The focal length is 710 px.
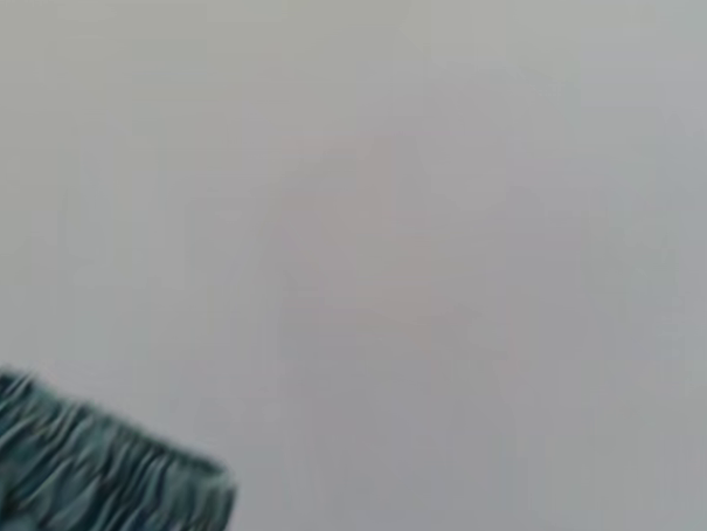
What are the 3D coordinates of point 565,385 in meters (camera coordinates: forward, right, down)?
(0.379, 0.113, 0.064)

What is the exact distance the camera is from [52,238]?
0.49m

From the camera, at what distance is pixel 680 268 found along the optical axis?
0.36 metres

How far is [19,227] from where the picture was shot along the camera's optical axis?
0.50 metres

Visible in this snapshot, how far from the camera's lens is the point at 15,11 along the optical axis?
48.1 cm

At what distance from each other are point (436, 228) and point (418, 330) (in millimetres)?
60

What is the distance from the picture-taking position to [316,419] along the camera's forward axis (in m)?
0.44

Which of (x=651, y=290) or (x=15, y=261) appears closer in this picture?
(x=651, y=290)

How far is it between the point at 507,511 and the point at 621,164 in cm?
20.4

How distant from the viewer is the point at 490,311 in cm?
38.6

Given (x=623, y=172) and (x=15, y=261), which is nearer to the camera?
(x=623, y=172)

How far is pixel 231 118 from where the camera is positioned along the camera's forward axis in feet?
1.42

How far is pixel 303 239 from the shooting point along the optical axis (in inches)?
16.52

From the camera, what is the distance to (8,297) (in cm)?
51.2

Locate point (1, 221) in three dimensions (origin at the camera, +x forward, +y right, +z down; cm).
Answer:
(50.7, -24.7, -3.1)

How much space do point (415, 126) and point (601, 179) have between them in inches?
4.01

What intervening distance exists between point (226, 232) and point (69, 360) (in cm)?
16.0

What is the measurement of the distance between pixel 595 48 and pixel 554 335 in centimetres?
14.8

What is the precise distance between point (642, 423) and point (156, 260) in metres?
0.30

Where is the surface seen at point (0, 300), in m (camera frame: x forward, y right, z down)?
(0.516, -0.253, 0.025)
